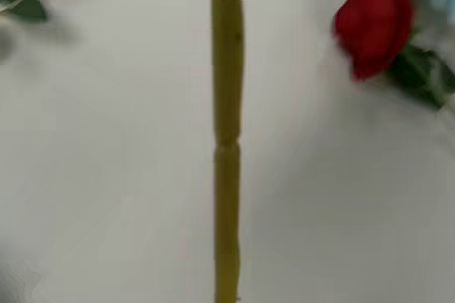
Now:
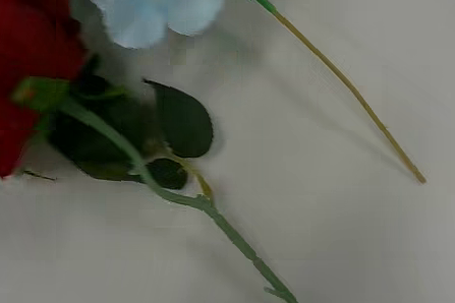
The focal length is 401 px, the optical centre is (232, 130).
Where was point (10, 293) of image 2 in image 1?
[353, 139]
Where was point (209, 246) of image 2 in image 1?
[449, 144]
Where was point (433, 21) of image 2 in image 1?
out of view
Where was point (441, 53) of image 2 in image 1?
out of view
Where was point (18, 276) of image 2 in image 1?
[357, 132]
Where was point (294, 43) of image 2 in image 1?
out of view
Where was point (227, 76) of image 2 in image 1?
out of view
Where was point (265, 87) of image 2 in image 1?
out of view
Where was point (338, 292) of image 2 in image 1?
out of view
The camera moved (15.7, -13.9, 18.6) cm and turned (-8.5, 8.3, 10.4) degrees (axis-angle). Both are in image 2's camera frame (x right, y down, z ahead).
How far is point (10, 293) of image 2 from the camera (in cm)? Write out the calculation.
In image 1: (353, 139)
Lens distortion: small
Without the rotation = (353, 139) rotated by (8.5, -8.3, -10.4) degrees = (287, 64)
Shift in x = 287 − 10 = 277 px
Pixels from centre = 287 − 232 = 55 px
Depth = (focal length × move right − pixels from centre × move ahead) ÷ shift = (401 × 15.7 − 55 × 18.6) ÷ 277 = (6295.7 − 1023) ÷ 277 = 5272.7 ÷ 277 = 19.0 cm
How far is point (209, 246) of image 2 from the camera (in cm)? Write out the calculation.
In image 1: (449, 144)
Lens distortion: small
Without the rotation = (449, 144) rotated by (8.5, -8.3, -10.4) degrees = (375, 53)
Shift in y = 53 − 246 = -193 px
Pixels from centre = 53 − 130 = -77 px
Depth = (focal length × move down − pixels from centre × move ahead) ÷ shift = (401 × (-13.9) − (-77) × 18.6) ÷ (-193) = (-5573.9 − (-1432.2)) ÷ (-193) = -4141.7 ÷ (-193) = 21.5 cm
